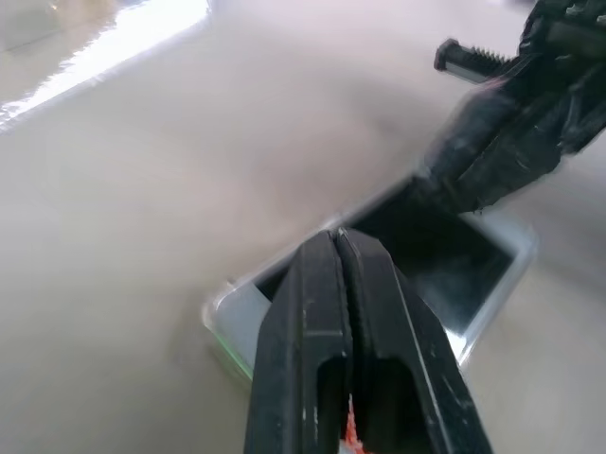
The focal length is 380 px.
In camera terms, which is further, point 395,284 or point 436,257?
point 436,257

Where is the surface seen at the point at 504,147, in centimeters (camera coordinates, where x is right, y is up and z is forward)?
(6.4, 2.6, 11.7)

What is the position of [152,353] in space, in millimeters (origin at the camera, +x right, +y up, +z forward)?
(-40, -33, 98)

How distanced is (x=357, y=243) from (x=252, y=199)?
0.068m

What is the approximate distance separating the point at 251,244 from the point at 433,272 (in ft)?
0.202

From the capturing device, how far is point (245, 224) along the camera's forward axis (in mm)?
131

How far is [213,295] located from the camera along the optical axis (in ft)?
0.364

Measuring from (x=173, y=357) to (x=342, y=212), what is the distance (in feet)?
0.240

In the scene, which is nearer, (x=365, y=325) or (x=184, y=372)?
(x=365, y=325)

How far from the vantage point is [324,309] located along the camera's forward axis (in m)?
0.064

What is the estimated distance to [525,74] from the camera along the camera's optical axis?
121 mm

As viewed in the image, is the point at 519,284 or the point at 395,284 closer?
the point at 395,284

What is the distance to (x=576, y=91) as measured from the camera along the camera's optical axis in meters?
0.115

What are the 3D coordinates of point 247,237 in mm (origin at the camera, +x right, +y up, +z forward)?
(-19, -3, 127)

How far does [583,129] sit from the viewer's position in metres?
0.117

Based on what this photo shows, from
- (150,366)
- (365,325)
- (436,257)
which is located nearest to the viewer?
(365,325)

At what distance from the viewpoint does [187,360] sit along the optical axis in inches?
3.88

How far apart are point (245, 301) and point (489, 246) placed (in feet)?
0.292

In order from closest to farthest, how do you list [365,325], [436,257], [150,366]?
[365,325], [150,366], [436,257]

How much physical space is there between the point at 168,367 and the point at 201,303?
2.0cm

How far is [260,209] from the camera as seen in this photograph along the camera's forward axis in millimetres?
136

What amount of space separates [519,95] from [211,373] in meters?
0.126

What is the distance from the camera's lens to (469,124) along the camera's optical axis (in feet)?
0.405
